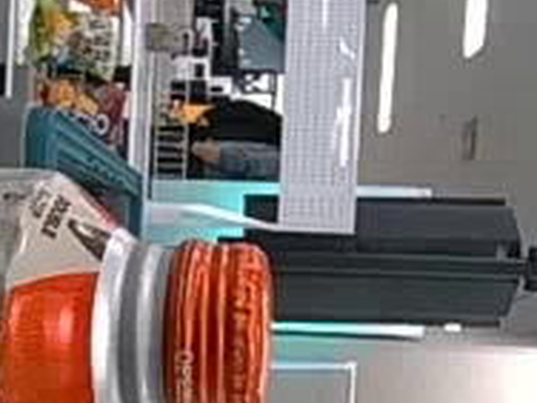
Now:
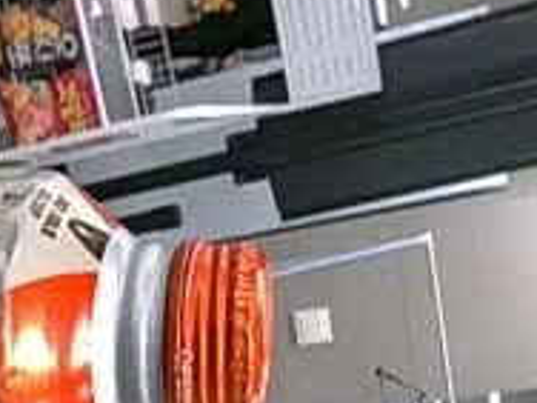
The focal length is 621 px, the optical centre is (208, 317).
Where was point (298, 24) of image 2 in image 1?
[299, 163]
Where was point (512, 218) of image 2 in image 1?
[422, 366]
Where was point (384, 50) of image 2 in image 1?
[361, 202]
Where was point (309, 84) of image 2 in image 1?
[297, 213]
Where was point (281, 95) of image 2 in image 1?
[271, 216]
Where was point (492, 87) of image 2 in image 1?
[439, 255]
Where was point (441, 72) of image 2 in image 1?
[401, 233]
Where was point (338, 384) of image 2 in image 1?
out of view
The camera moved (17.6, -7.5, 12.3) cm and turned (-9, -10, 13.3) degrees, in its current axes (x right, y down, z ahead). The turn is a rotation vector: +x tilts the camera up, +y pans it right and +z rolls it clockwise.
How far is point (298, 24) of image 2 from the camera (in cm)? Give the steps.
Match in image 1: (299, 163)
Lens distortion: small
Corrected for the turn = (299, 163) rotated by (9, 10, -13.3) degrees = (367, 15)
Parallax in x = 367 − 298 = 69 px
Pixels from centre = 367 − 208 = 159 px
Depth = (focal length × move right − pixels from centre × move ahead) ÷ parallax = (621 × 17.6 − 159 × 12.3) ÷ 69 = (10929.6 − 1955.7) ÷ 69 = 8973.9 ÷ 69 = 130.1 cm
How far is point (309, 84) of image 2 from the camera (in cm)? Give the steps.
Match in image 1: (297, 213)
Lens distortion: small
Corrected for the turn = (297, 213) rotated by (9, 10, -13.3) degrees = (376, 71)
Parallax in x = 376 − 309 = 67 px
Pixels from centre = 376 − 208 = 168 px
Depth = (focal length × move right − pixels from centre × move ahead) ÷ parallax = (621 × 17.6 − 168 × 12.3) ÷ 67 = (10929.6 − 2066.4) ÷ 67 = 8863.2 ÷ 67 = 132.3 cm
